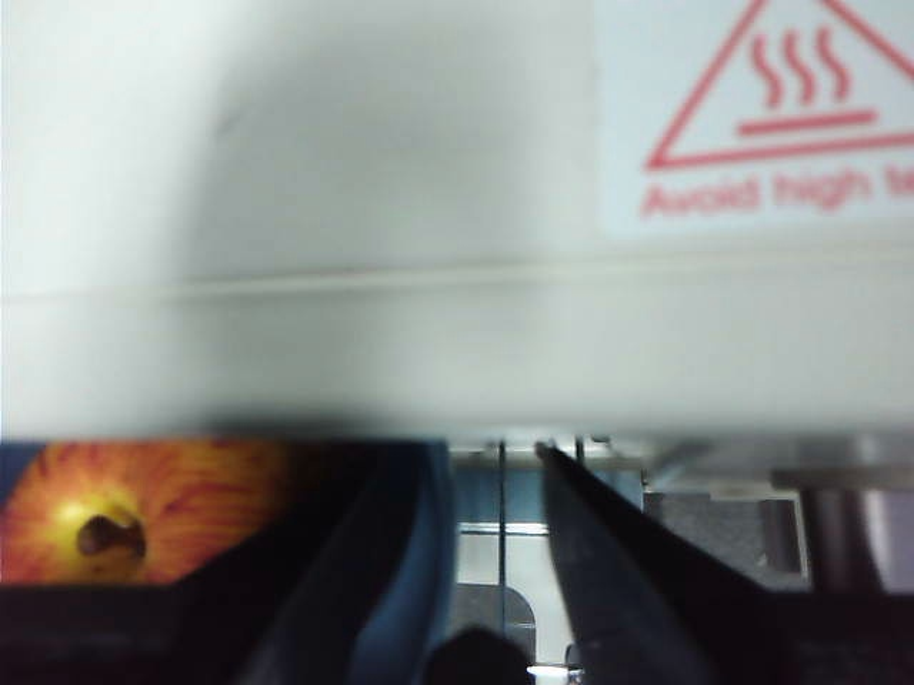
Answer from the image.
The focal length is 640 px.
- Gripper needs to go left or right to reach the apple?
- Left.
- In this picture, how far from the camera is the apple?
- 122 millimetres.
